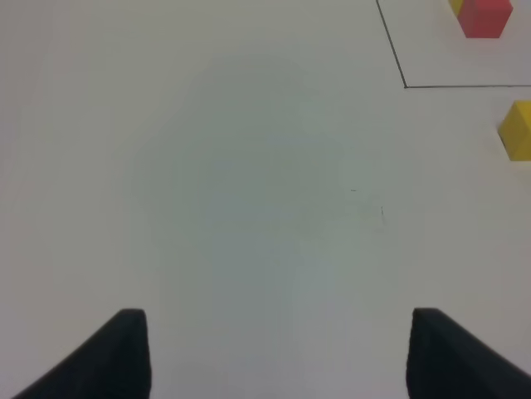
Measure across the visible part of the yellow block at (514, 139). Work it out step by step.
True size ≈ 5.3 cm
Edge pixels: (514, 101), (514, 160)
Apparent size = 160 - 101 = 59 px
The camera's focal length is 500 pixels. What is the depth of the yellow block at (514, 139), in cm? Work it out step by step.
Distance from the camera = focal length * true size / apparent size = 500 * 5.3 / 59 = 44.9 cm
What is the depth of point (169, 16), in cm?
56.6
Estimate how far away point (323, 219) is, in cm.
41.4
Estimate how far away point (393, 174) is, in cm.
44.5
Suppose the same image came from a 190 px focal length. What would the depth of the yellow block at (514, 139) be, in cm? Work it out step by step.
Distance from the camera = focal length * true size / apparent size = 190 * 5.3 / 59 = 17.1 cm
